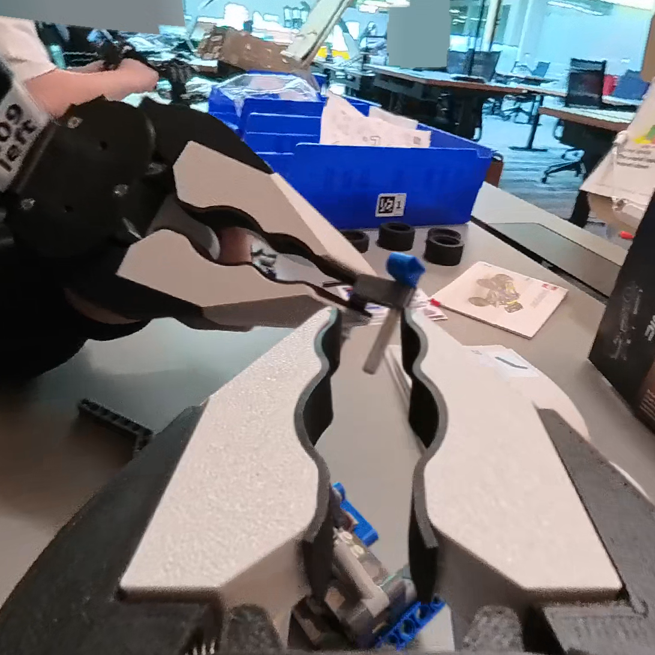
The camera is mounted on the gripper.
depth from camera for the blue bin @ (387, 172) Its depth is about 60 cm.
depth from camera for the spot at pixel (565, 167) Its depth is about 447 cm.
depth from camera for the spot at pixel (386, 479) Its depth is about 26 cm.
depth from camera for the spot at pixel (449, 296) Its depth is about 47 cm.
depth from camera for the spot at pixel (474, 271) Its depth is about 52 cm.
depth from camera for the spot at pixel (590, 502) Its depth is about 7 cm.
